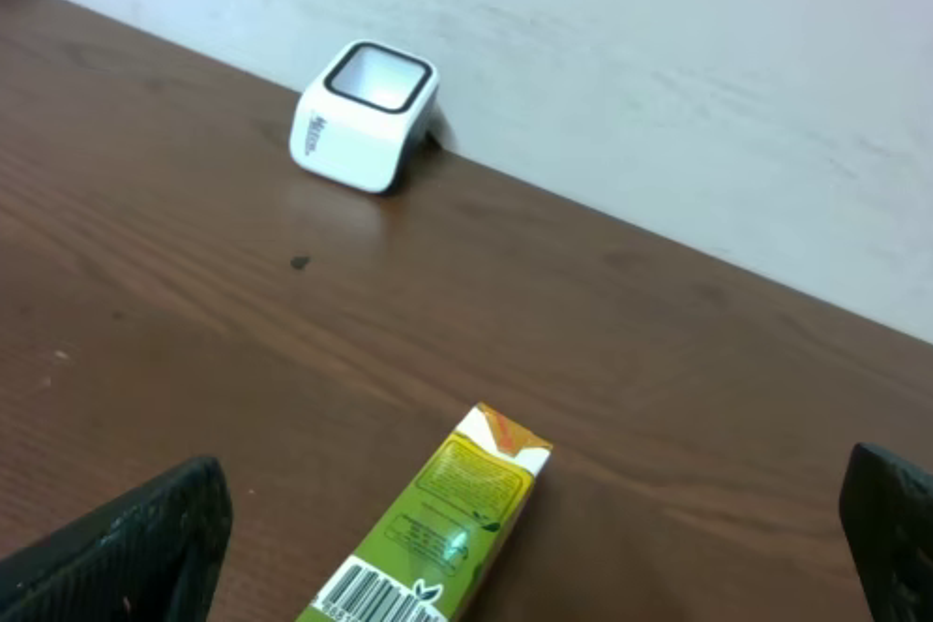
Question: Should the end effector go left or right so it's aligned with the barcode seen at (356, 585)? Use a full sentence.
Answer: In this image, the barcode seen at (356, 585) sits on the gripper's left.

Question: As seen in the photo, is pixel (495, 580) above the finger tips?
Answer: No.

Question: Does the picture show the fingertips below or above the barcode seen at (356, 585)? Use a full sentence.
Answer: In the picture, the fingertips are above the barcode seen at (356, 585).

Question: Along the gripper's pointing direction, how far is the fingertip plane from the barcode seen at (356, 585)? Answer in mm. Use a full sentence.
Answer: To be level with the barcode seen at (356, 585), the gripper must still advance 56 millimeters.

